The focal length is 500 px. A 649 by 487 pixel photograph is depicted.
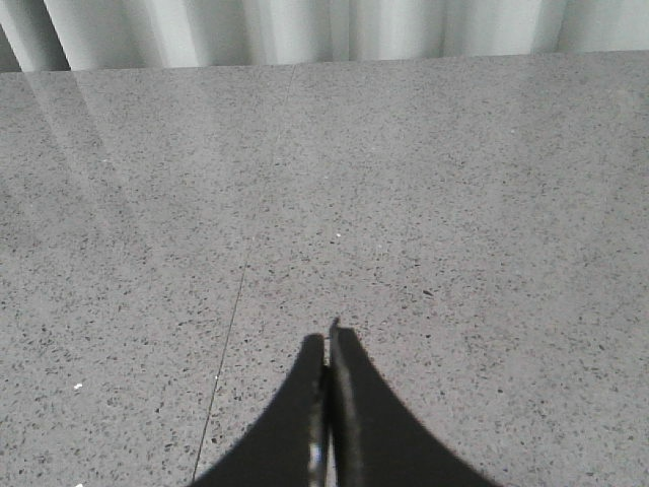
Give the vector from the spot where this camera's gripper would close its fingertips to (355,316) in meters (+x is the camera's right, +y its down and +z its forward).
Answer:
(0.018, 0.020, 0.193)

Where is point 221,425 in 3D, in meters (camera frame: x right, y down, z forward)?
(-0.052, 0.101, 0.262)

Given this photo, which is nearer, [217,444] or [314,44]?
[217,444]

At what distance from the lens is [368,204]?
1.278 feet

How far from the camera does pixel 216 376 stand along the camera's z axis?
28.4 cm

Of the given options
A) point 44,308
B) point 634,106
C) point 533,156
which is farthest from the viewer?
point 634,106

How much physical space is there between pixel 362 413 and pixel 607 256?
12.43 inches

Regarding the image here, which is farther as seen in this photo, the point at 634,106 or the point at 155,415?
the point at 634,106

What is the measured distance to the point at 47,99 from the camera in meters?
0.56

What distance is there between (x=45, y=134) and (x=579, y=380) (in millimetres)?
506

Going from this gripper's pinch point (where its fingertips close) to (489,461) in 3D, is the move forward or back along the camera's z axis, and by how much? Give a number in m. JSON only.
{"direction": "forward", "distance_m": 0.124}

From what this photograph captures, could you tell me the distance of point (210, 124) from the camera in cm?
49.8

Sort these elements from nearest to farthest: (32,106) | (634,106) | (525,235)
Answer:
(525,235) → (634,106) → (32,106)

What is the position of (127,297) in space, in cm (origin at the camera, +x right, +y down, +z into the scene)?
(-12.8, 4.4, 33.2)

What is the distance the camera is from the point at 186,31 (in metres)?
0.57

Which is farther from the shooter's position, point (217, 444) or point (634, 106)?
point (634, 106)

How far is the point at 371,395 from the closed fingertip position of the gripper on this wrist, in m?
0.03

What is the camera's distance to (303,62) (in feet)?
1.99

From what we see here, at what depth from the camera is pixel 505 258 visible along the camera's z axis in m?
0.34

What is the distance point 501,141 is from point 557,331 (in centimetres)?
20.6

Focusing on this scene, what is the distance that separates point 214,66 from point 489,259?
1.364ft

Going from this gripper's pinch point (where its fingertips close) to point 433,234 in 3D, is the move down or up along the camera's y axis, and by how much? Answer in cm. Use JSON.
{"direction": "up", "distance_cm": 3.0}

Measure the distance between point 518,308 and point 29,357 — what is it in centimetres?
29.6

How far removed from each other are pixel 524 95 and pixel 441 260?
0.837ft

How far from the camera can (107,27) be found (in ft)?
1.98

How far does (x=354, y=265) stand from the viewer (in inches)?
13.43

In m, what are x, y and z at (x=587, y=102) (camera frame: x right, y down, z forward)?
(0.257, -0.124, 0.485)
